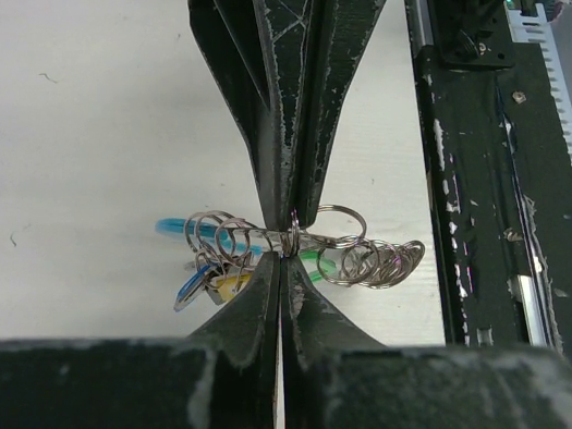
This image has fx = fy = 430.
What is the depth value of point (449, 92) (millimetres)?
Roughly 364 millimetres

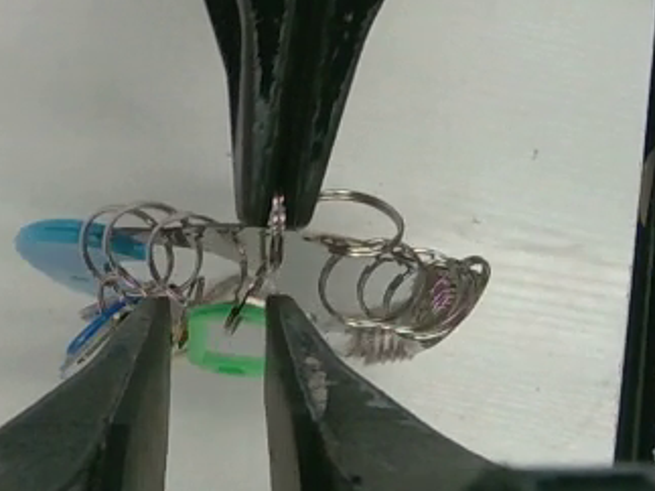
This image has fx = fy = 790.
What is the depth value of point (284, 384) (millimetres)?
Roughly 109 millimetres

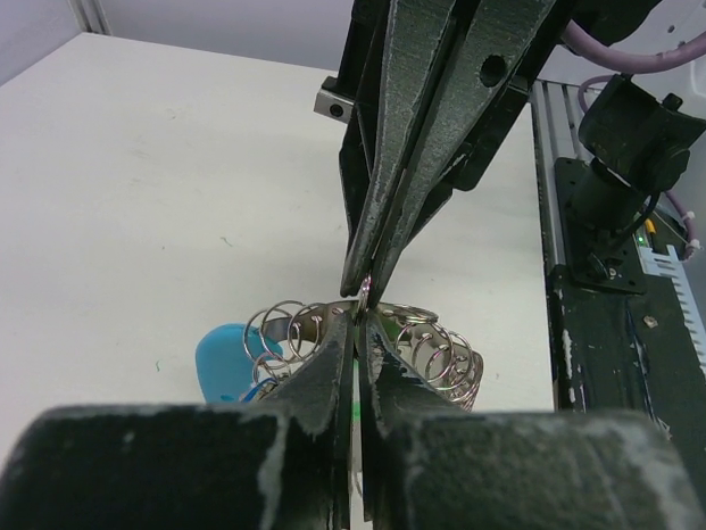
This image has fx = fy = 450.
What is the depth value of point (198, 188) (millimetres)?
Roughly 478 millimetres

